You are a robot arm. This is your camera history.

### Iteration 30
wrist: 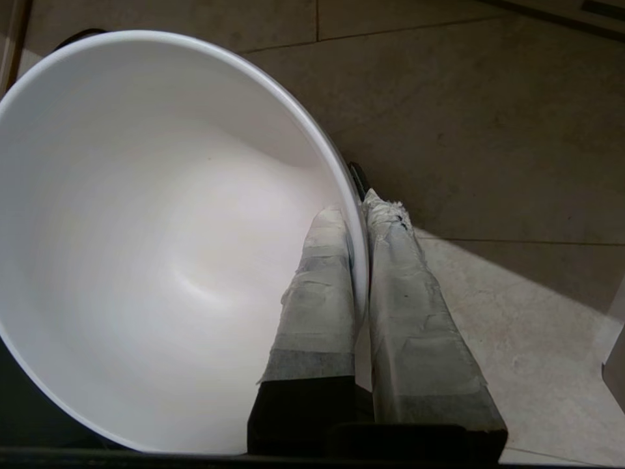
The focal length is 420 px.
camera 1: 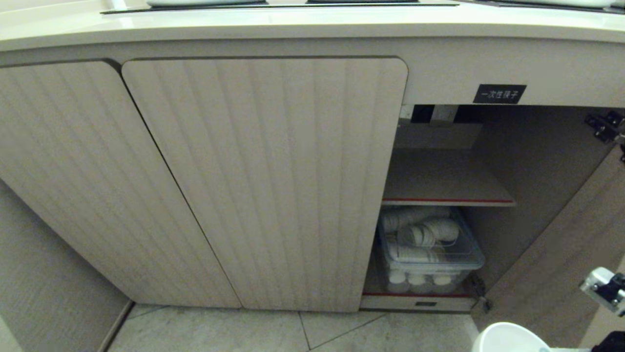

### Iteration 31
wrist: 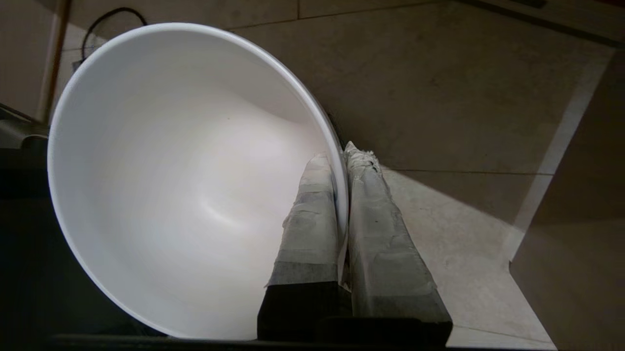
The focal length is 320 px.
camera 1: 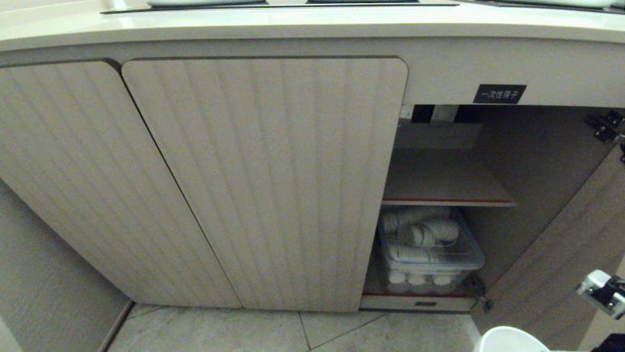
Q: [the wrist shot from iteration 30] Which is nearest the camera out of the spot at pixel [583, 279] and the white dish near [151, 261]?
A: white dish near [151, 261]
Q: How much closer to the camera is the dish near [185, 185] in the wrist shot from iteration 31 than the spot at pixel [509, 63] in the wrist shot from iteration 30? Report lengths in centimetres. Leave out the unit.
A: 45.3
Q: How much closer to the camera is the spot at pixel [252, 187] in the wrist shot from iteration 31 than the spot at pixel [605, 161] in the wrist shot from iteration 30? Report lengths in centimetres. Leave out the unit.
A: 41.5
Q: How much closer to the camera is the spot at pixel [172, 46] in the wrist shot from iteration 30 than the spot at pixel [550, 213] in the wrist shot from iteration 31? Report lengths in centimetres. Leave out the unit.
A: 39.9
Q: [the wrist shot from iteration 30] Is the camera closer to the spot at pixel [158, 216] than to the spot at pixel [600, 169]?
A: Yep.
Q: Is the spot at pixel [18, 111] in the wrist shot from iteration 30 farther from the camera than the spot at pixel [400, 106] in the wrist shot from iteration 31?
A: Nope.
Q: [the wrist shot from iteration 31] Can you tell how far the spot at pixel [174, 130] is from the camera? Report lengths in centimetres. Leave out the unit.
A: 15.6
